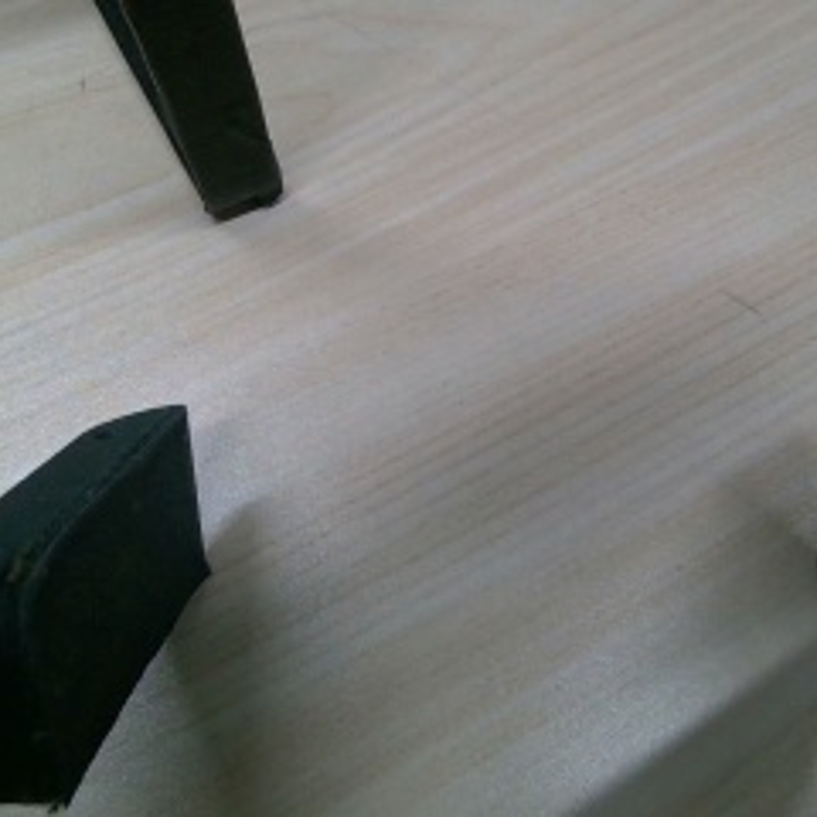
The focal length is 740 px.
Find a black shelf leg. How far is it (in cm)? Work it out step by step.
Pixel: (202, 110)
Edges: (159, 115), (250, 69)
Size in pixels = sqrt((250 - 159)**2 + (115 - 69)**2) = 102 px
Real size ~ 1.6 cm
Distance from the camera = focal length * real size / size in pixels = 740 * 1.6 / 102 = 11.6 cm
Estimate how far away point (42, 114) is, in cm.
15.0
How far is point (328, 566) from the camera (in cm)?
10.7
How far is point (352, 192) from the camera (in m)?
0.141
